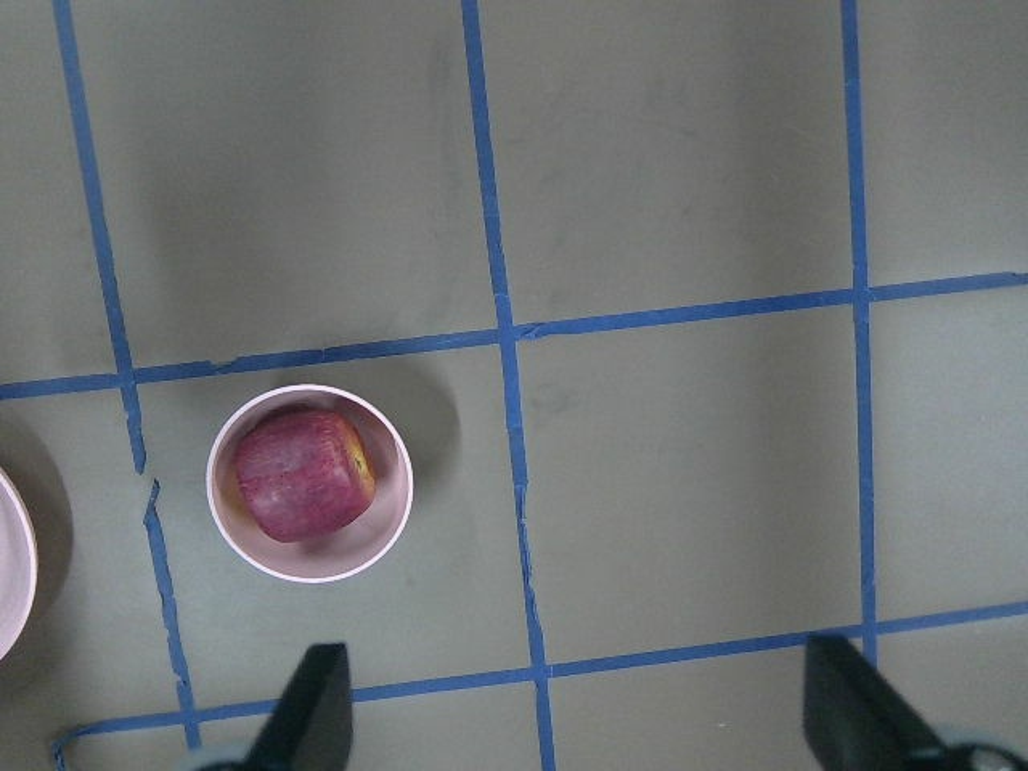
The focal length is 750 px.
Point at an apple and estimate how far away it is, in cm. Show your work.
Location: (305, 474)
Endpoints: (243, 497), (364, 449)
Apparent size = sqrt((364 - 243)**2 + (497 - 449)**2) = 130 px
Actual size ~ 7.3 cm
Depth = focal length * actual size / apparent size = 750 * 7.3 / 130 = 42.1 cm
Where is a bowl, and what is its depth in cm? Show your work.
Location: (344, 553)
Endpoints: (309, 384), (309, 582)
Apparent size = 582 - 384 = 198 px
Actual size ~ 11.8 cm
Depth = focal length * actual size / apparent size = 750 * 11.8 / 198 = 44.7 cm
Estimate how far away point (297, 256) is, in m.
0.467
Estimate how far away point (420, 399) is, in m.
0.486
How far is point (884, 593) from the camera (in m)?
0.524
